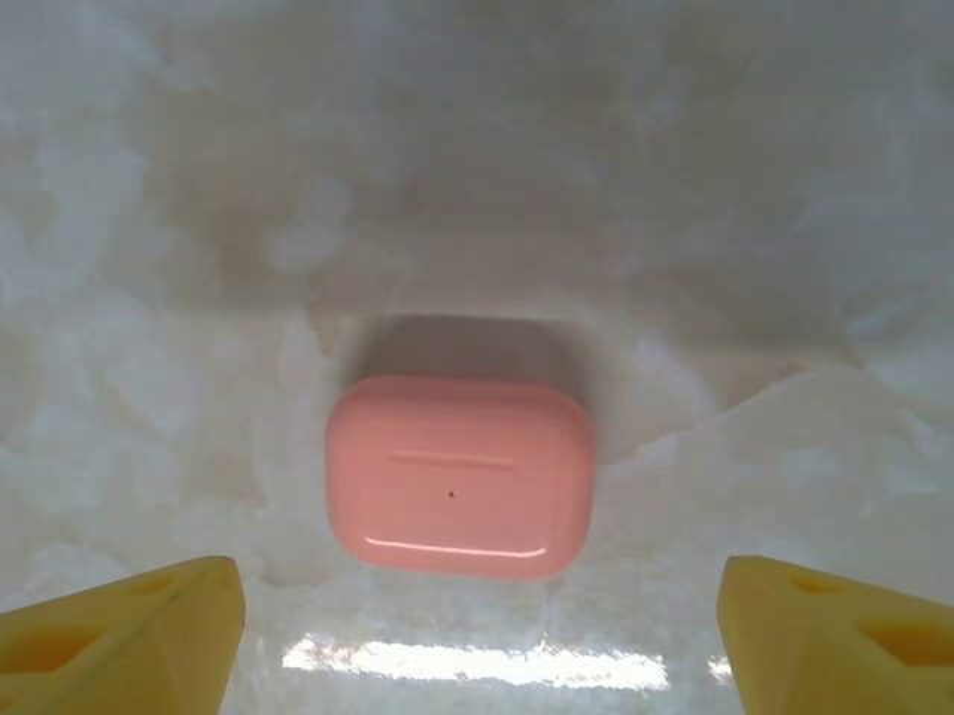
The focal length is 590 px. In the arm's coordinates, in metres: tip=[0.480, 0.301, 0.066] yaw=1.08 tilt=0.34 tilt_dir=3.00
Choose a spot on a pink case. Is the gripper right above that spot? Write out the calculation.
Pink case: at (459, 478)
Where the gripper would land: (498, 509)
Gap right in the picture: about -0.008 m
Gap up in the picture: about 0.006 m
Picture right, in the arm's axes = (cos(yaw), sin(yaw)) = (cos(1.08), sin(1.08)) = (0.471, 0.882)
Picture up, in the arm's axes = (-sin(yaw), cos(yaw)) = (-0.882, 0.471)
Move = gap right * picture right + gap up * picture up = -0.008 * (0.471, 0.882) + 0.006 * (-0.882, 0.471) = (-0.009, -0.004) m
Goal = tip + move = (0.480, 0.301) + (-0.009, -0.004) = (0.471, 0.297) m
Distance to move = sqrt((-0.009)^2 + (-0.004)^2) = 0.010 m
Lined up (within 0.02 m)? 0.010 < 0.02, so yes
